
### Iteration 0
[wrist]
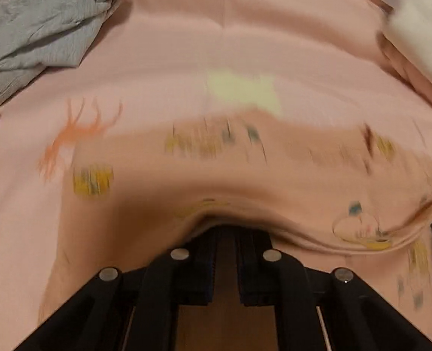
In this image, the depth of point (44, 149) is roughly 148 mm.
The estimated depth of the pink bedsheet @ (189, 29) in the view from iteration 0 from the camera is 244 mm.

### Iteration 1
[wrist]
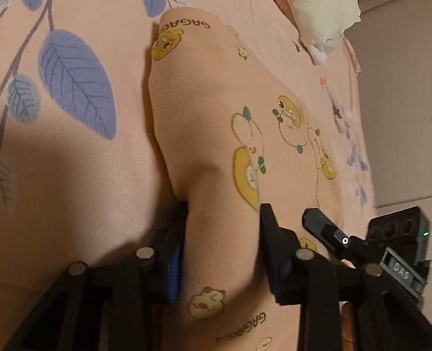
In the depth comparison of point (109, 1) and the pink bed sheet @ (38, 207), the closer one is the pink bed sheet @ (38, 207).
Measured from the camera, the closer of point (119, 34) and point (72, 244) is point (72, 244).
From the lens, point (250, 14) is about 240 mm away.
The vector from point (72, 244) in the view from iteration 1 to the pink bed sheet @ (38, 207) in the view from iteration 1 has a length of 18 mm.
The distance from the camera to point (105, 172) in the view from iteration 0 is 116 mm.
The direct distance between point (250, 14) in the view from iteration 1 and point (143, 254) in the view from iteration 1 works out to 290 mm.
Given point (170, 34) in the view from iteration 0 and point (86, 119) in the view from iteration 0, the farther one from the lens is point (170, 34) in the view from iteration 0.
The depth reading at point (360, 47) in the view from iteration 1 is 1086 mm.
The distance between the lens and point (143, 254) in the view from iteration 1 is 80 mm.
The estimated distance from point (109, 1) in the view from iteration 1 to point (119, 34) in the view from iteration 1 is 28 mm.
